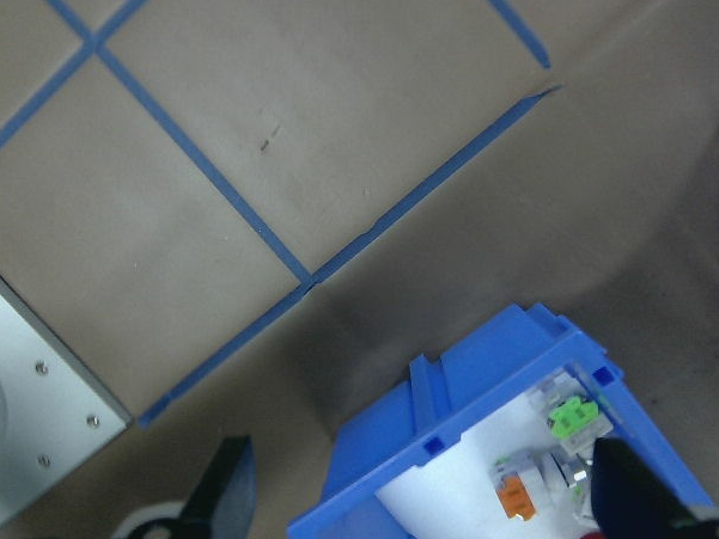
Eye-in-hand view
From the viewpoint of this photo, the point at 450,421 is 29.9cm away.
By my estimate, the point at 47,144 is 43.0cm from the camera.
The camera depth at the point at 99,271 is 44.5cm.
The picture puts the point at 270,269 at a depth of 43.6cm.
